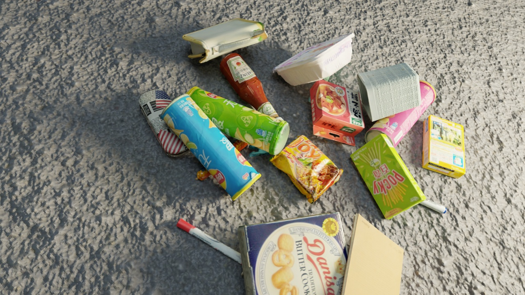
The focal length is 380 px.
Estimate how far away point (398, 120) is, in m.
0.834
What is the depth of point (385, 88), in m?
0.779
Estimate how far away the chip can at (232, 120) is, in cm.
75.9
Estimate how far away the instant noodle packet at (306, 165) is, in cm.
77.4
